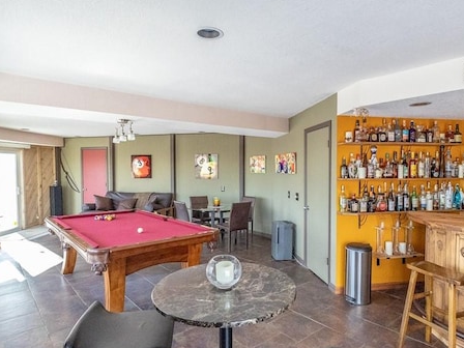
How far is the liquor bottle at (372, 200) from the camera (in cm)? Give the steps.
Opposite edges: (371, 185), (372, 212)
Physical size ≈ 33.5 cm
Size in the image = √((372 - 371)² + (212 - 185)²) = 27 px
Focal length ≈ 310 px
Depth = focal length × physical size / size in the image = 310 × 33.5 / 27 = 384.6 cm
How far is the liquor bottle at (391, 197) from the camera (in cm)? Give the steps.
Opposite edges: (390, 183), (392, 211)
Physical size ≈ 35.1 cm
Size in the image = √((392 - 390)² + (211 - 183)²) = 28 px
Depth = focal length × physical size / size in the image = 310 × 35.1 / 28 = 388.6 cm
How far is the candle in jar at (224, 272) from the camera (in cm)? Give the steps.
Opposite edges: (224, 260), (224, 284)
Physical size ≈ 12.3 cm
Size in the image = 284 - 260 = 24 px
Depth = focal length × physical size / size in the image = 310 × 12.3 / 24 = 158.9 cm
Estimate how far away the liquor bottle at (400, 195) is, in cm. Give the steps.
Opposite edges: (399, 182), (399, 211)
Physical size ≈ 35.5 cm
Size in the image = 211 - 182 = 29 px
Depth = focal length × physical size / size in the image = 310 × 35.5 / 29 = 379.5 cm
